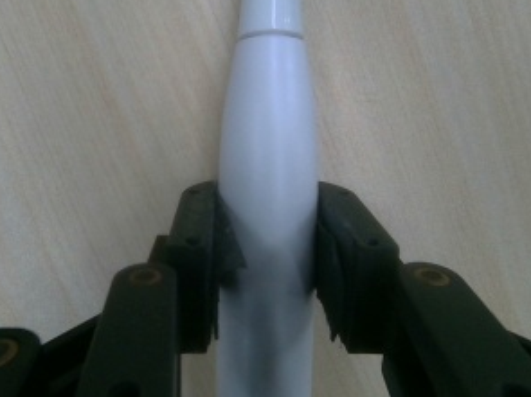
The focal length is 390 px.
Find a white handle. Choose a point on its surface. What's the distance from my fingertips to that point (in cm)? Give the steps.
Where the fingertips would meet: pixel (258, 209), depth: about 11.2 cm
White handle: pixel (267, 194), depth: about 8.3 cm
Forward = object depth - fingertip depth = 8.3 - 11.2 = -2.9 cm
Right of the fingertips: about -0.1 cm
Down from the fingertips: about -0.5 cm
Distance = sqrt(forward^2 + right^2 + down^2) = sqrt((-2.9)^2 + (-0.1)^2 + (-0.5)^2) = 2.9 cm
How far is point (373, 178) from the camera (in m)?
0.117
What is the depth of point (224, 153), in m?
0.088
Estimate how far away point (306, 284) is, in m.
0.087
